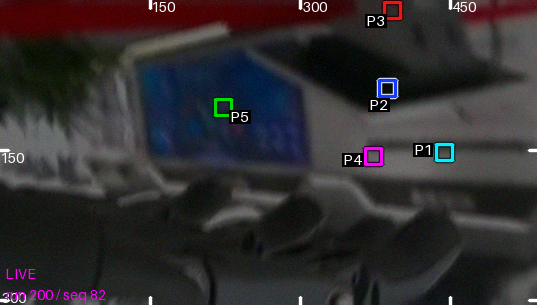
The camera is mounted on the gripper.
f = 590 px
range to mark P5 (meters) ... 7.80
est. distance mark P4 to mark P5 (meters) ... 2.36
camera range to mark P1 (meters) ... 5.73
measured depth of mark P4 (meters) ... 6.30
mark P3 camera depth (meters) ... 1.01
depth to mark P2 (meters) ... 0.96
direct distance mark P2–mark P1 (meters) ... 5.01
